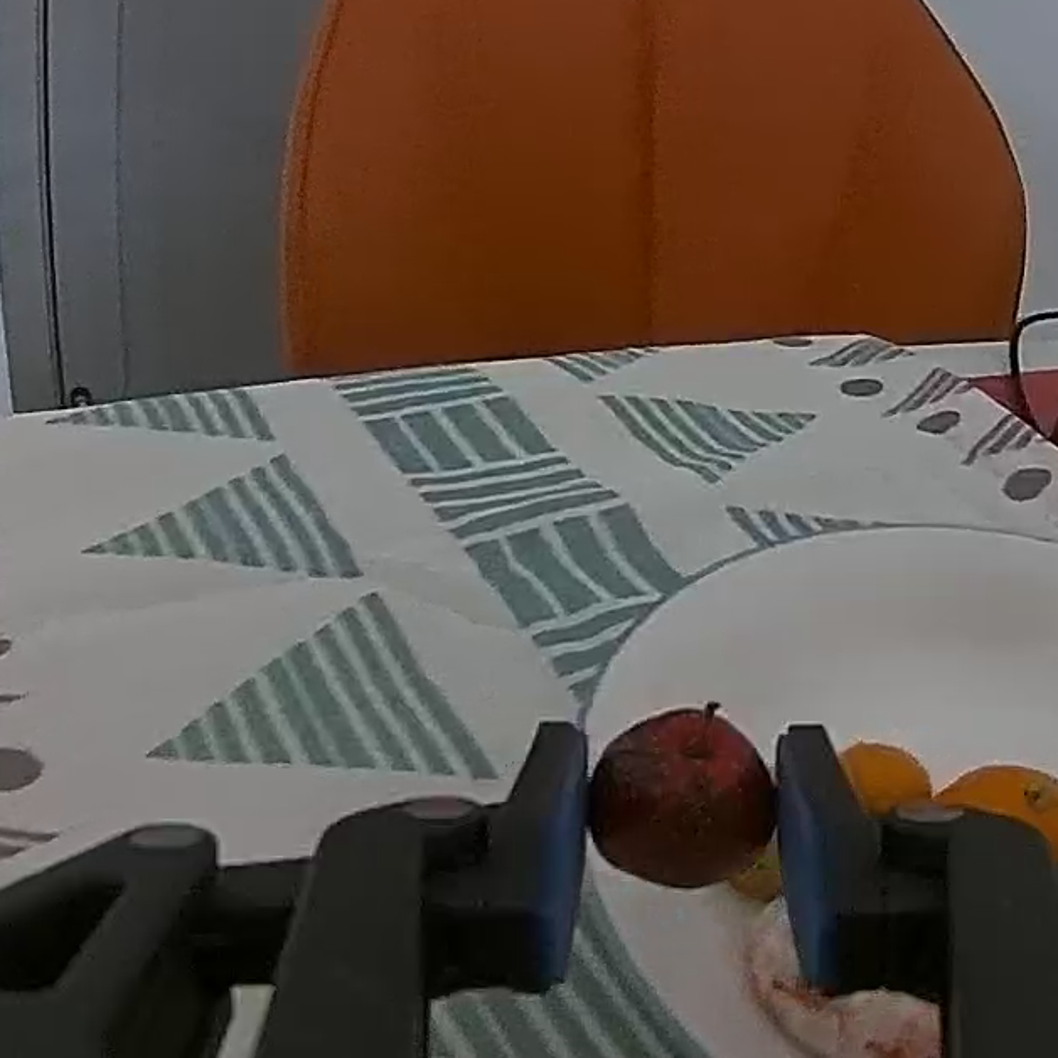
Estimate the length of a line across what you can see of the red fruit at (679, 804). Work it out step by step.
True size ≈ 1.9 cm
Endpoints: (639, 723), (718, 881)
Apparent size = √((718 − 639)² + (881 − 723)²) = 177 px
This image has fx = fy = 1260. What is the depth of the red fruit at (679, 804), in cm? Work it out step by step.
Depth = focal length × true size ÷ apparent size = 1260 × 1.9 ÷ 177 = 13.5 cm
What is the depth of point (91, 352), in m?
1.506
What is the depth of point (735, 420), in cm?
44.7
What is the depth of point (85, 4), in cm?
130.3
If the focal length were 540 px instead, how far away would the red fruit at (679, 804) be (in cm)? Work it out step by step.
Depth = focal length × true size ÷ apparent size = 540 × 1.9 ÷ 177 = 5.8 cm
